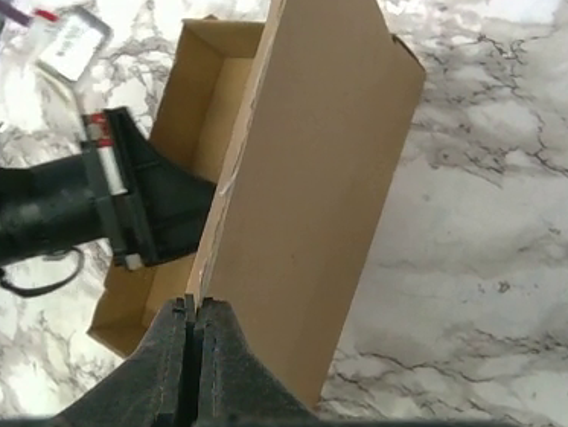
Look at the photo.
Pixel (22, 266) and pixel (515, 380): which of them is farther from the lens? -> Pixel (22, 266).
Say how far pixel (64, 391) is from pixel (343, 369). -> 29.8 cm.
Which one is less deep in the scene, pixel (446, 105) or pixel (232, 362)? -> Pixel (232, 362).
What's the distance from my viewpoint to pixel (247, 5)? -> 51.4 cm.
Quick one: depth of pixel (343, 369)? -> 41.5 cm.
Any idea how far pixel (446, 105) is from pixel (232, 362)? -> 34.6 cm.
